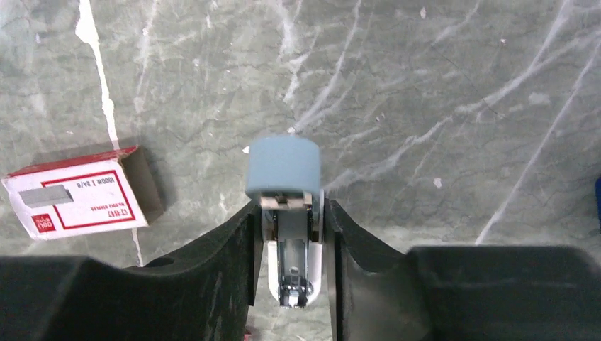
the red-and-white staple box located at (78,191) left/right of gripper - Left
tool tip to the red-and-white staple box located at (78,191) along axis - 0.5cm
